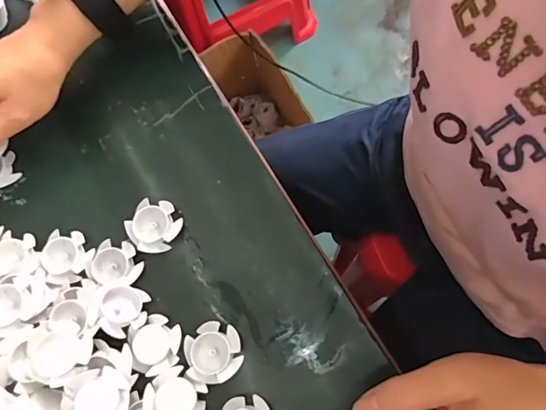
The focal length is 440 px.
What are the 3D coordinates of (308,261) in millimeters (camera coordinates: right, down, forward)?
(27, 43, 334)

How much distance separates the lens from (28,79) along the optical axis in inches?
12.86

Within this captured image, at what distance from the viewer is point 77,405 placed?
29.0cm

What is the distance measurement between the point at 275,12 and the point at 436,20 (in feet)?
3.00

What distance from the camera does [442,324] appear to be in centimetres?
48.0

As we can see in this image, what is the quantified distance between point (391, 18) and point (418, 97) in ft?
3.39

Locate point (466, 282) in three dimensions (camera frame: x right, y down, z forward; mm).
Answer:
(199, 80, 449)

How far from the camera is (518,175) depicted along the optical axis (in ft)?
0.80

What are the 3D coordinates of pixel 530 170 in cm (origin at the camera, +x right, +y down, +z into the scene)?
(14.0, -1.9, 23.5)

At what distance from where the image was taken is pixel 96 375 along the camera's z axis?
0.970 ft

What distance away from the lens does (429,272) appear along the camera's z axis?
53.9cm

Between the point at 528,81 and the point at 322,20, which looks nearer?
the point at 528,81

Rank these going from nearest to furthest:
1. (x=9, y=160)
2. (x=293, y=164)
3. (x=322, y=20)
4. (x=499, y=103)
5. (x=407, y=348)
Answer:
(x=499, y=103), (x=9, y=160), (x=407, y=348), (x=293, y=164), (x=322, y=20)

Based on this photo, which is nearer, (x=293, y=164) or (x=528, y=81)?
(x=528, y=81)

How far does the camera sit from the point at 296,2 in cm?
109.8

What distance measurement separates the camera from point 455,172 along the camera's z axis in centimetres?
30.9

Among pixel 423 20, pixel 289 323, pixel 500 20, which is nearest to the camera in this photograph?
pixel 500 20

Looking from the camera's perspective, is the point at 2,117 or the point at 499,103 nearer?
the point at 499,103

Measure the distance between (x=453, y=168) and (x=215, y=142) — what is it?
0.614 ft

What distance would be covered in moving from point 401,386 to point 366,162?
34.0 centimetres

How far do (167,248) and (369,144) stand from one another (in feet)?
0.98

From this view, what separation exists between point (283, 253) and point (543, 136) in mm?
190

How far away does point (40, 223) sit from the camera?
1.202ft
